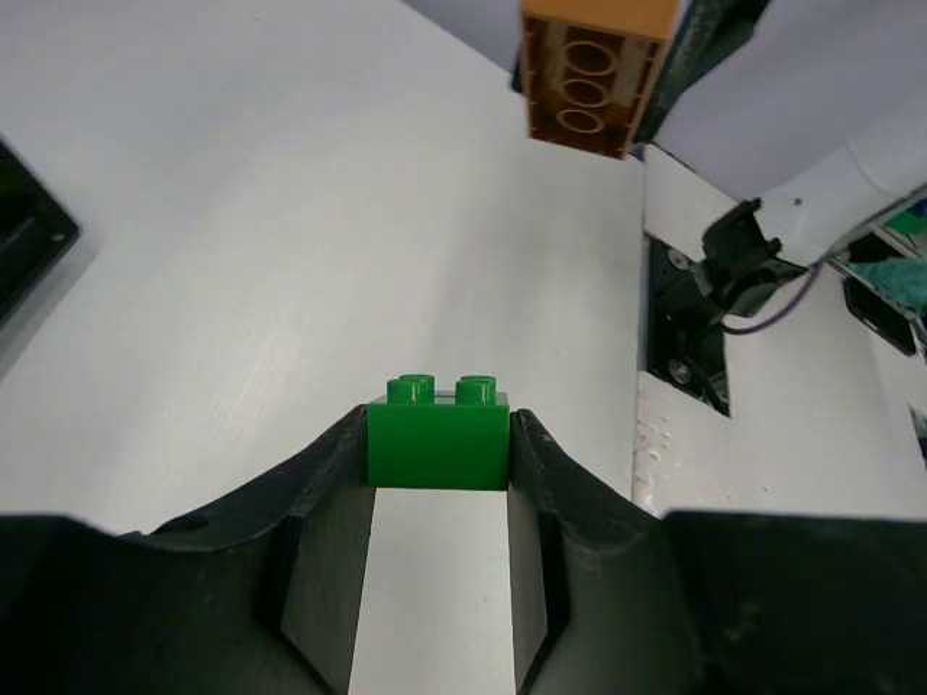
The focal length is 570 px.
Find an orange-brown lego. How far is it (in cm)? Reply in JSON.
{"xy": [594, 54], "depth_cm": 12.5}
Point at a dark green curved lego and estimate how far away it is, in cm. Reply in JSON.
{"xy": [432, 437], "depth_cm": 12.6}
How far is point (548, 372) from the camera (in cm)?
50.0
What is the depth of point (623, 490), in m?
0.481
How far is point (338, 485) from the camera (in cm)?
10.0
